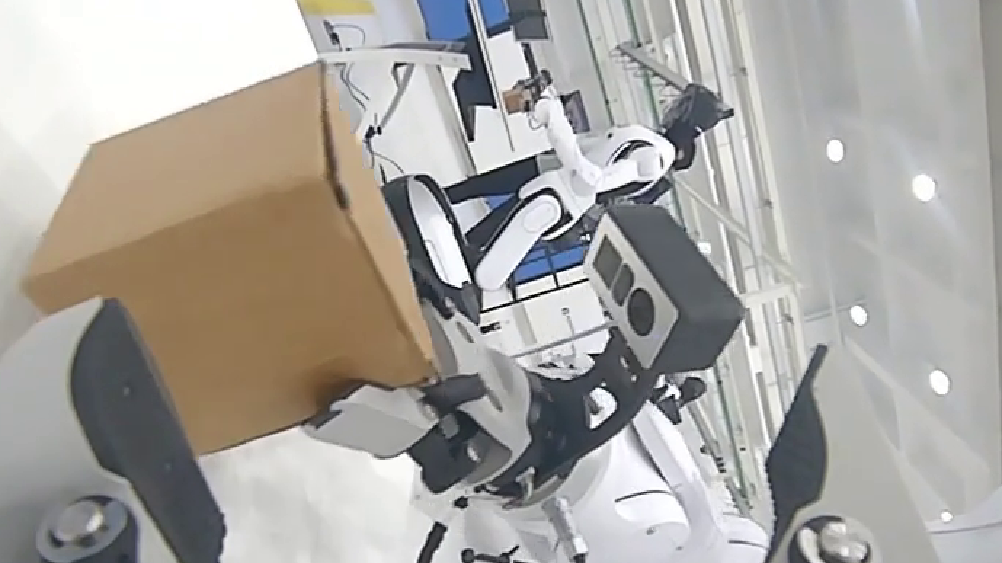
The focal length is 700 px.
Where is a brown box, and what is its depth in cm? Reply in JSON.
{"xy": [239, 226], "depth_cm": 17.8}
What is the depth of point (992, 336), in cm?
489.6
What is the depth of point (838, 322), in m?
5.970
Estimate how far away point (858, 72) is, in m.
5.217
